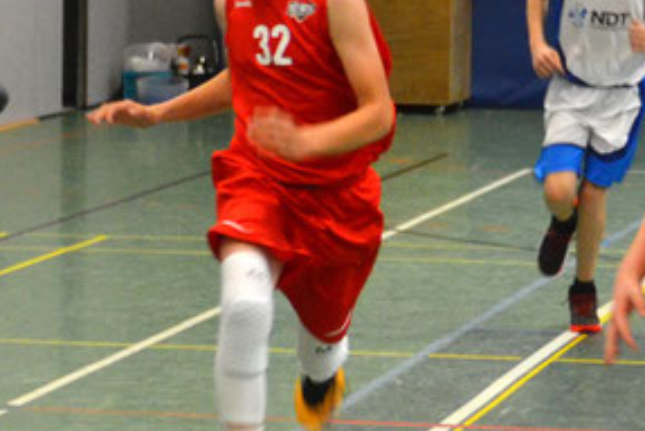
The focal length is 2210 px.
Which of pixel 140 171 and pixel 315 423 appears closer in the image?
pixel 315 423

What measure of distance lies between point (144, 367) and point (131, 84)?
1124 cm

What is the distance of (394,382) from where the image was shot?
810 centimetres

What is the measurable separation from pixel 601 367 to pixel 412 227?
3.79 meters

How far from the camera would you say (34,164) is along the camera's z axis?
49.0ft

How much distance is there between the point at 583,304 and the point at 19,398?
8.23 feet

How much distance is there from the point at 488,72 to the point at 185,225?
304 inches

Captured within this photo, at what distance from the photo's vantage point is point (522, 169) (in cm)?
1496

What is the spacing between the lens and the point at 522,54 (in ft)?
63.5

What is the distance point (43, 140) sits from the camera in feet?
54.2

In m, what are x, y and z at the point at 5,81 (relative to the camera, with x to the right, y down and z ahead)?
(-2.52, -1.06, 17.48)

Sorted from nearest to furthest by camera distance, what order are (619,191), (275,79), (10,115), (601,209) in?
(275,79) → (601,209) → (619,191) → (10,115)

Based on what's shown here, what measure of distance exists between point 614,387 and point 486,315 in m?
1.49

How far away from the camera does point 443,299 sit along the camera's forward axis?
32.5ft

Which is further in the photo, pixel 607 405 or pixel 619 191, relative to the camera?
pixel 619 191

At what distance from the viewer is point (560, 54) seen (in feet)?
30.8

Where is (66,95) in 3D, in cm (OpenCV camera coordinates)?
(-223, -105, 1921)

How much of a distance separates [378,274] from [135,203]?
2.98m

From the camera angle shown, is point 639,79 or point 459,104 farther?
point 459,104

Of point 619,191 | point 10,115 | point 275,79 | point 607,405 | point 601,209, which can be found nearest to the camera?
point 275,79

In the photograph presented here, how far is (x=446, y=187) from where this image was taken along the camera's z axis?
45.7ft

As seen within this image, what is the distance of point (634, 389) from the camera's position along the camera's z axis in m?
8.06

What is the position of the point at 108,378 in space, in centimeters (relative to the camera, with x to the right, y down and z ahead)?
(-79, 61, 819)
